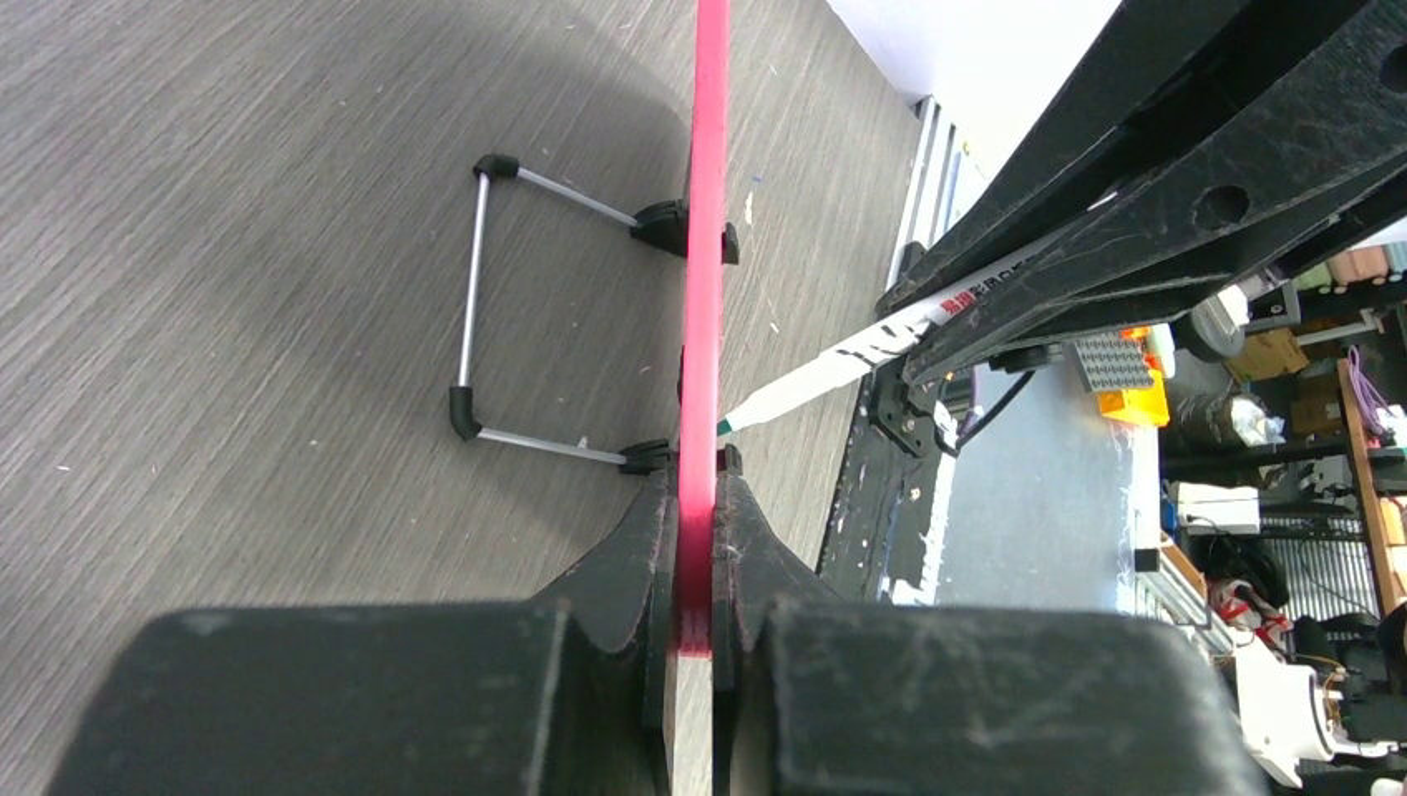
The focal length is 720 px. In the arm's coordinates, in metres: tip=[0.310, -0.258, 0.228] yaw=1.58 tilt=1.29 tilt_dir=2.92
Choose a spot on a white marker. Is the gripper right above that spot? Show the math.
White marker: pixel (886, 339)
Going straight down, the gripper lands at: (383, 572)
Error right in the picture ≈ 0.050 m
Error up in the picture ≈ 0.043 m
Picture right, in the arm's axes = (cos(yaw), sin(yaw)) = (cos(1.58), sin(1.58)) = (-0.009, 1.000)
Picture up, in the arm's axes = (-sin(yaw), cos(yaw)) = (-1.000, -0.009)
Move = error right × picture right + error up × picture up = 0.050 × (-0.009, 1.000) + 0.043 × (-1.000, -0.009) = (-0.043, 0.050) m
Target = tip + move = (0.310, -0.258) + (-0.043, 0.050) = (0.267, -0.208) m
Length of the move = √((-0.043)² + 0.050²) = 0.066 m
Lined up (within 0.02 m)? 0.066 ≥ 0.02, so no
